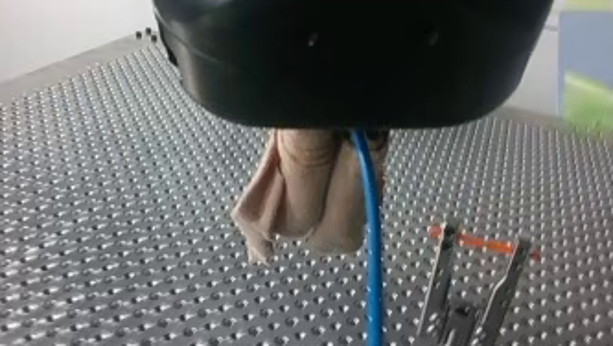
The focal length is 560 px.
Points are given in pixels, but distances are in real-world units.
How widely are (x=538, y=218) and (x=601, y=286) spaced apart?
10.3cm

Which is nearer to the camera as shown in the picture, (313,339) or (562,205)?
(313,339)

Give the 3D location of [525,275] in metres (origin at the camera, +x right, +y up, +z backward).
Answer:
(0.185, -0.086, -0.478)

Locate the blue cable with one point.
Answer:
[370, 254]

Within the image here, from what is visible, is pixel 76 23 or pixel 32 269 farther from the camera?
pixel 76 23

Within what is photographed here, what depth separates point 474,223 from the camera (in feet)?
1.771

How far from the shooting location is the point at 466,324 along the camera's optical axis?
24.8 centimetres

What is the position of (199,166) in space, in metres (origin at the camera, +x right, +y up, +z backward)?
(-0.112, 0.007, -0.584)

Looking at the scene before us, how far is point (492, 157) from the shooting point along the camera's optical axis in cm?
67.6

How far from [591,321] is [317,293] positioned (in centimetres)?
21.0

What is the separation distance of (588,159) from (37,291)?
62.6 cm

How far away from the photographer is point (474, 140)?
0.715 metres

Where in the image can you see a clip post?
(470, 297)

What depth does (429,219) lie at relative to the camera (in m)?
0.542

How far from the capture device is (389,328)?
1.327 feet

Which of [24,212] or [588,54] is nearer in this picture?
[24,212]

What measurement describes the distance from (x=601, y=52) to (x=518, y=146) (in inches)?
10.33

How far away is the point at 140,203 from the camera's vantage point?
1.688ft

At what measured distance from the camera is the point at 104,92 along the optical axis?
726mm
